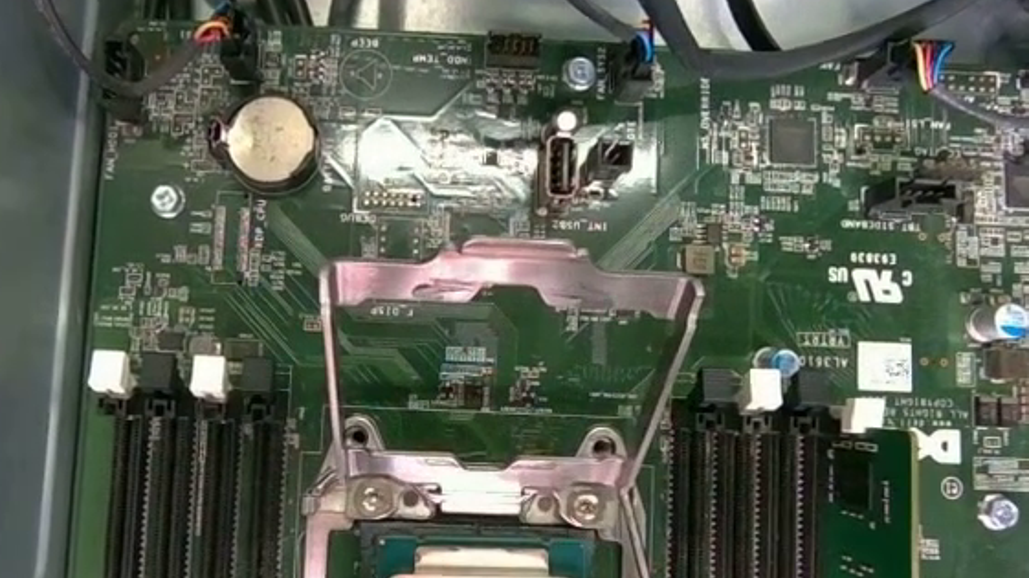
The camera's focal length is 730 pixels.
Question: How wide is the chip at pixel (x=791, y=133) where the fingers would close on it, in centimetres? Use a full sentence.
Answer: For the chip at pixel (x=791, y=133), the width is 1.1cm.

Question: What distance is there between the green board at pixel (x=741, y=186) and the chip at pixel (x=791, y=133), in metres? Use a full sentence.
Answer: The green board at pixel (x=741, y=186) and the chip at pixel (x=791, y=133) are 0.018m apart.

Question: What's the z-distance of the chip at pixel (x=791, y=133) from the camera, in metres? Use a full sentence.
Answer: The range from the camera to the chip at pixel (x=791, y=133) is 0.173m.

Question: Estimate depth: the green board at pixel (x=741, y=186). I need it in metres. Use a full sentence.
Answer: From where the picture was taken, the green board at pixel (x=741, y=186) is about 0.172m away.

